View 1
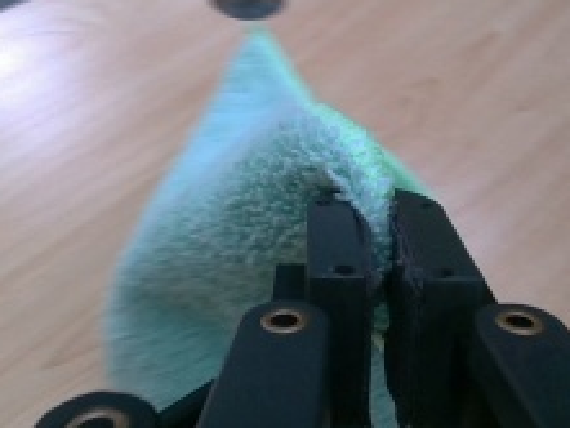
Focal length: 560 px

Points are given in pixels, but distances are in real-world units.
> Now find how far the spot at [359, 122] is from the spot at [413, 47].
7.8 centimetres
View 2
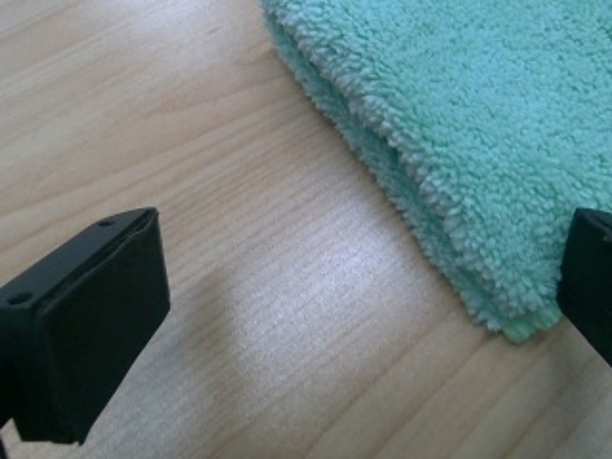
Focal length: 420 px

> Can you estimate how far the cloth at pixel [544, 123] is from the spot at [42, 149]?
14.6 centimetres
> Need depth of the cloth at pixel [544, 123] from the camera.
9.7 centimetres
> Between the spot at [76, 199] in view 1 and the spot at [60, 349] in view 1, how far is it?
7.5 centimetres
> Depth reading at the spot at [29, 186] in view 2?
13.2 centimetres
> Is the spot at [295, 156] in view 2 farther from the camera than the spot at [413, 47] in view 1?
no
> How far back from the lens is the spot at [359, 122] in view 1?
30.7 centimetres
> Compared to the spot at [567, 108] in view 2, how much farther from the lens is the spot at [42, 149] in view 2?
3.8 centimetres
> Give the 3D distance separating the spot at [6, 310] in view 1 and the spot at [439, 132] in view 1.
22.6 centimetres
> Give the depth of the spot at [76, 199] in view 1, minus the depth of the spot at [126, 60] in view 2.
12.3 centimetres
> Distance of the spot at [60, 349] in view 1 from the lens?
22.6 centimetres
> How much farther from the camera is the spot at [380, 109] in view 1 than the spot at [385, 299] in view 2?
20.8 centimetres
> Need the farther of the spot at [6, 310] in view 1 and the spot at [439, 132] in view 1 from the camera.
the spot at [439, 132] in view 1
